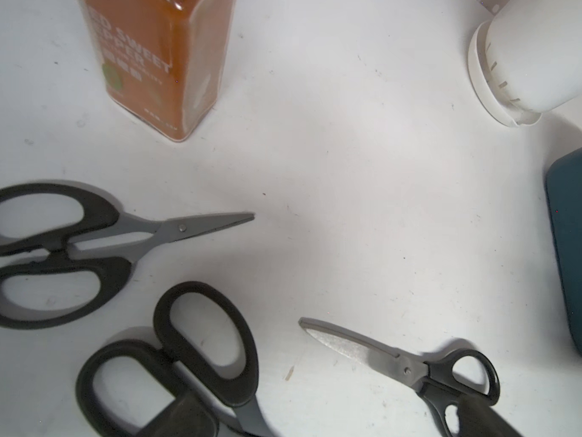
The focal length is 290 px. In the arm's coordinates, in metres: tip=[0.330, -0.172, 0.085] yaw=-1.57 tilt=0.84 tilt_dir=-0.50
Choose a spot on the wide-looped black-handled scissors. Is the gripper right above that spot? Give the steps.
Wide-looped black-handled scissors: pixel (110, 260)
Where the gripper would land: (265, 373)
Offset right in the picture: about -0.078 m
Offset up in the picture: about 0.053 m
Picture right, in the arm's axes = (cos(yaw), sin(yaw)) = (cos(-1.57), sin(-1.57)) = (0.001, -1.000)
Picture up, in the arm's axes = (-sin(yaw), cos(yaw)) = (1.000, 0.001)
Move = offset right * picture right + offset up * picture up = -0.078 * (0.001, -1.000) + 0.053 * (1.000, 0.001) = (0.053, 0.078) m
Goal = tip + move = (0.330, -0.172) + (0.053, 0.078) = (0.383, -0.094) m
Distance to move = sqrt(0.053^2 + 0.078^2) = 0.094 m
Lined up (within 0.02 m)? 0.094 >= 0.02, so no
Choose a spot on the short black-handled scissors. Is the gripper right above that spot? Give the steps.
Short black-handled scissors: pixel (428, 376)
Where the gripper would land: (265, 373)
Offset right in the picture: about 0.115 m
Offset up in the picture: about -0.010 m
Picture right, in the arm's axes = (cos(yaw), sin(yaw)) = (cos(-1.57), sin(-1.57)) = (0.001, -1.000)
Picture up, in the arm's axes = (-sin(yaw), cos(yaw)) = (1.000, 0.001)
Move = offset right * picture right + offset up * picture up = 0.115 * (0.001, -1.000) + (-0.010) * (1.000, 0.001) = (-0.010, -0.115) m
Goal = tip + move = (0.330, -0.172) + (-0.010, -0.115) = (0.320, -0.287) m
Distance to move = sqrt((-0.010)^2 + (-0.115)^2) = 0.115 m
Lined up (within 0.02 m)? 0.115 >= 0.02, so no
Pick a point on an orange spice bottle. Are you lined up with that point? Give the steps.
Orange spice bottle: pixel (158, 37)
Where the gripper would land: (265, 373)
Offset right in the picture: about -0.064 m
Offset up in the picture: about 0.119 m
Picture right, in the arm's axes = (cos(yaw), sin(yaw)) = (cos(-1.57), sin(-1.57)) = (0.001, -1.000)
Picture up, in the arm's axes = (-sin(yaw), cos(yaw)) = (1.000, 0.001)
Move = offset right * picture right + offset up * picture up = -0.064 * (0.001, -1.000) + 0.119 * (1.000, 0.001) = (0.119, 0.064) m
Goal = tip + move = (0.330, -0.172) + (0.119, 0.064) = (0.449, -0.108) m
Distance to move = sqrt(0.119^2 + 0.064^2) = 0.135 m
Lined up (within 0.02 m)? 0.135 >= 0.02, so no
